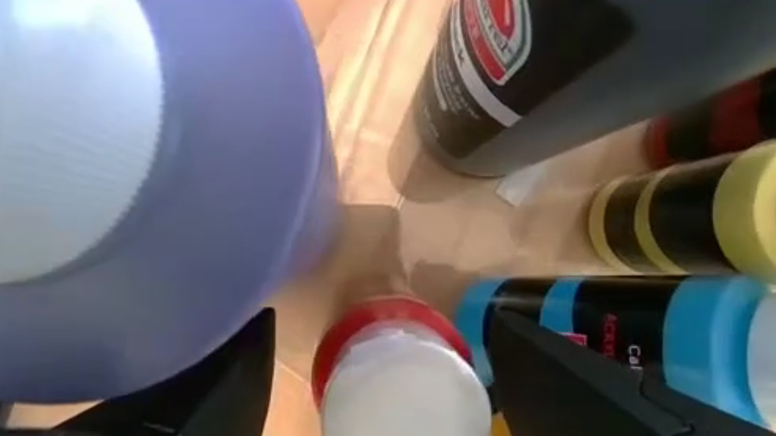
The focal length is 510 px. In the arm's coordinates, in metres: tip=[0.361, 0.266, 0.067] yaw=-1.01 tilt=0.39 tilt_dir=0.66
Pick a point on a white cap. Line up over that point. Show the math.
White cap: at (403, 403)
Going straight down, the gripper lands at: (380, 331)
Error right in the image: about 0.002 m
Error up in the image: about -0.007 m
Image right, in the arm's axes = (cos(yaw), sin(yaw)) = (cos(-1.01), sin(-1.01)) = (0.532, -0.847)
Image up, in the arm's axes = (-sin(yaw), cos(yaw)) = (0.847, 0.532)
Move = error right * image right + error up * image up = 0.002 * (0.532, -0.847) + (-0.007) * (0.847, 0.532) = (-0.005, -0.005) m
Target = tip + move = (0.361, 0.266) + (-0.005, -0.005) = (0.356, 0.261) m
Distance to move = sqrt((-0.005)^2 + (-0.005)^2) = 0.007 m
Already lined up (within 0.02 m)? 0.007 < 0.02, so yes
